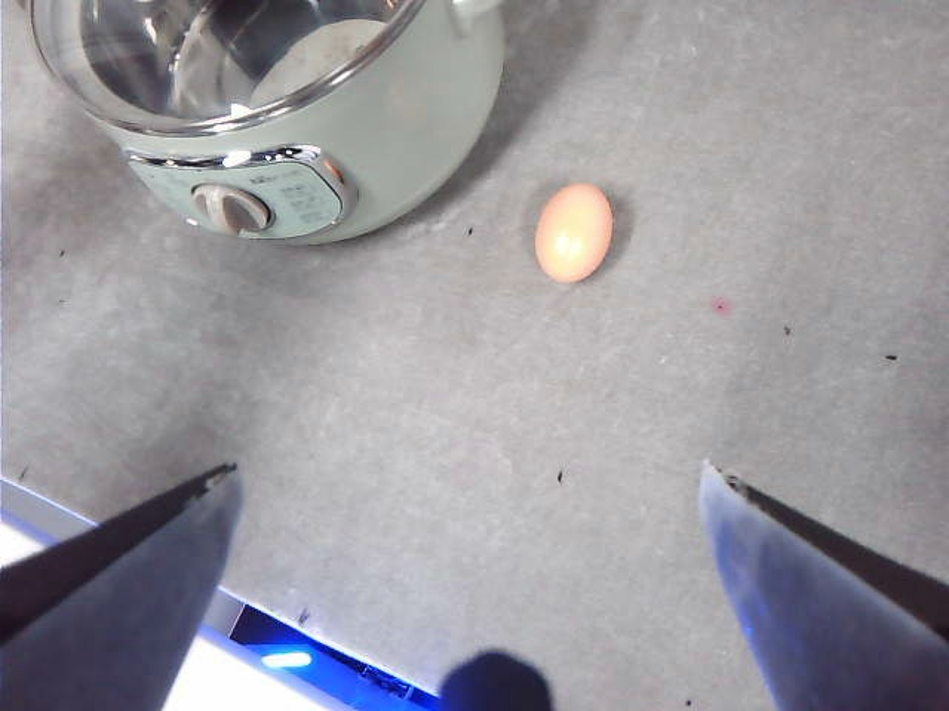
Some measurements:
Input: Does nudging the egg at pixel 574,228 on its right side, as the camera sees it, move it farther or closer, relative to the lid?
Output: closer
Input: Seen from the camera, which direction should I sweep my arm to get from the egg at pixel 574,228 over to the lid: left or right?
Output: left
